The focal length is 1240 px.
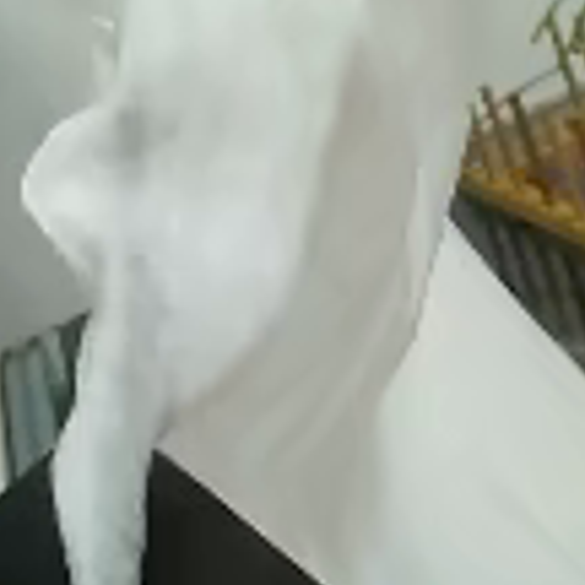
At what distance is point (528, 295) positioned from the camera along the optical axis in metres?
0.896

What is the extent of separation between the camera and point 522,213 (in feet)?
3.217

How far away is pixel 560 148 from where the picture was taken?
1018 millimetres

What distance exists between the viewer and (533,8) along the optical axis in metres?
1.052

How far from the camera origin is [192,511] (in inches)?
5.49
